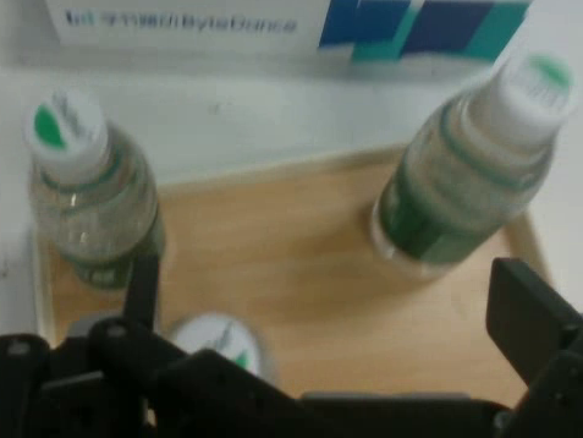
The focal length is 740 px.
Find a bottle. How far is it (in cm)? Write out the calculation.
Pixel: (474, 165)
Edge pixels: (424, 126), (530, 201)
Size in pixels = sqrt((530 - 424)**2 + (201 - 126)**2) = 130 px
Actual size ~ 5.7 cm
Distance from the camera = focal length * actual size / size in pixels = 740 * 5.7 / 130 = 32.4 cm
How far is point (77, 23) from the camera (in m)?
0.486
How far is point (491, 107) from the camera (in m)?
0.297
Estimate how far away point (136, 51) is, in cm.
51.4
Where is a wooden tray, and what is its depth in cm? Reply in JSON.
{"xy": [268, 247], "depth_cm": 45.8}
